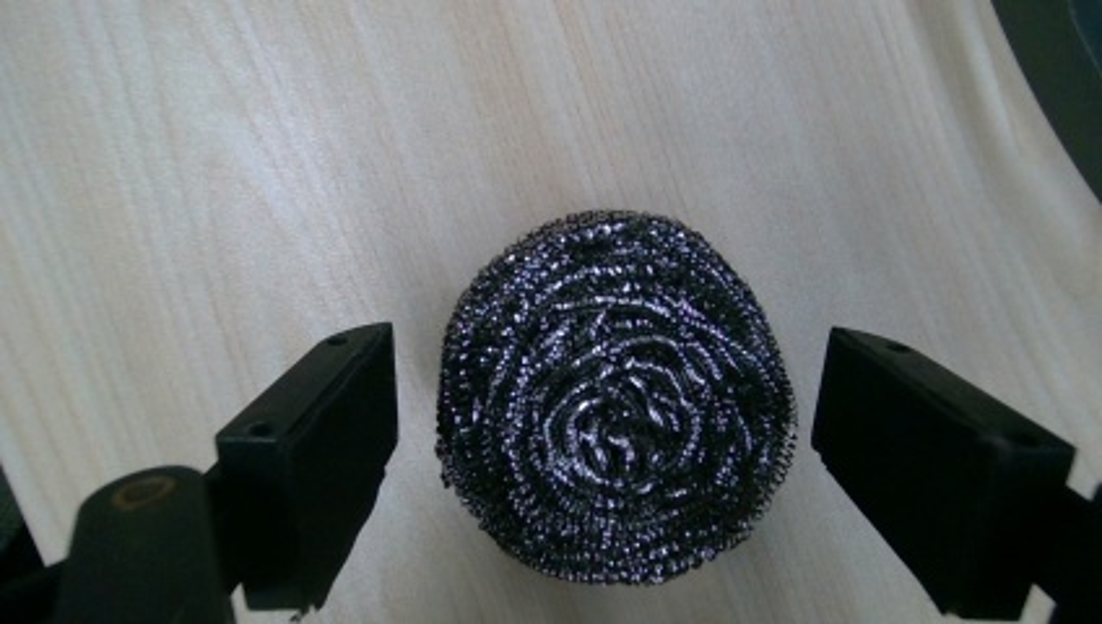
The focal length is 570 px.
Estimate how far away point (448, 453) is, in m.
0.092
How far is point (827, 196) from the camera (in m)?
0.120
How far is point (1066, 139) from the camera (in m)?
0.118
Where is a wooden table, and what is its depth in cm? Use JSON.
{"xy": [196, 157], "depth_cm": 11.9}
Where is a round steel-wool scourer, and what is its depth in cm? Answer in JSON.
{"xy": [614, 396], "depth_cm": 8.3}
